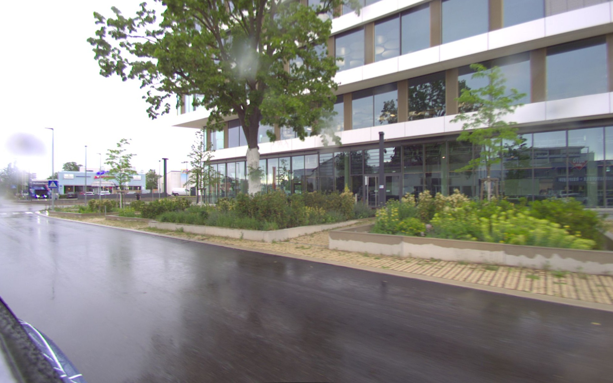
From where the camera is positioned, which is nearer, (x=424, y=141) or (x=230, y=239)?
(x=230, y=239)

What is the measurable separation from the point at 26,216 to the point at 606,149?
153 feet

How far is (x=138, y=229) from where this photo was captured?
14747mm

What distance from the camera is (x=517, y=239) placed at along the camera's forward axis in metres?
6.13

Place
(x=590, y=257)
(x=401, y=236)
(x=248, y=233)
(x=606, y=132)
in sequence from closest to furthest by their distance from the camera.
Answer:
(x=590, y=257), (x=401, y=236), (x=248, y=233), (x=606, y=132)

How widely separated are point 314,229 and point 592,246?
777cm

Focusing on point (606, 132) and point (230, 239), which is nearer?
point (230, 239)

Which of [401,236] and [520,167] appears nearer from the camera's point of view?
[401,236]

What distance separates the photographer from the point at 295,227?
40.6 feet

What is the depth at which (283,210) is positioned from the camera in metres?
10.9

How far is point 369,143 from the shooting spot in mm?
25445

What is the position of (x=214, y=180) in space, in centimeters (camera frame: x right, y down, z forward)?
(-616, -70, 2252)

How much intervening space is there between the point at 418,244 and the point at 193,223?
914 centimetres

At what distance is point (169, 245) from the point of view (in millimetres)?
13609

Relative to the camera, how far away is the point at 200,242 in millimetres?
10309

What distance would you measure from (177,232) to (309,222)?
5.31m

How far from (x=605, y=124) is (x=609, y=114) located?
0.76 meters

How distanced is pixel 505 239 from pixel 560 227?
0.93m

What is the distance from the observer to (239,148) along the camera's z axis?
34448mm

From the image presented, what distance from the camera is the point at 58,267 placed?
3116 cm

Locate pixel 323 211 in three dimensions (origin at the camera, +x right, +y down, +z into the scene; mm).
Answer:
(1047, 953, 15014)

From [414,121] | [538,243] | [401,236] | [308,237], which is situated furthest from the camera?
[414,121]

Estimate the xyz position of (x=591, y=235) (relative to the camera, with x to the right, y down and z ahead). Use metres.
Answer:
(6.14, 0.92, 6.74)
